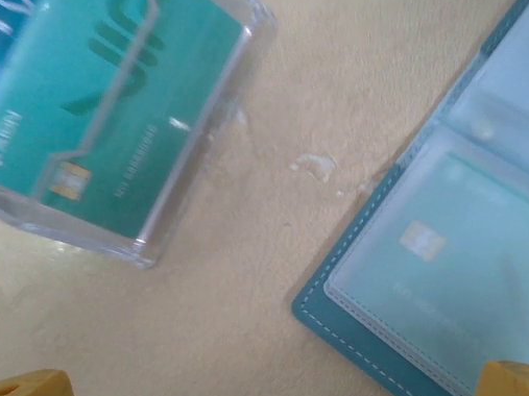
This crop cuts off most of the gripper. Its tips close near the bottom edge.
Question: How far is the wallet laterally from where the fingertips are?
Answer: I'd say 6cm right.

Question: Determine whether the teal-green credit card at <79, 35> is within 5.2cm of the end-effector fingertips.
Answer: No.

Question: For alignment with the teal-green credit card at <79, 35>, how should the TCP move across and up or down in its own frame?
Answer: You'd move 6cm left and 7cm up.

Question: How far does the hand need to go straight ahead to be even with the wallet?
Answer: It's 3cm.

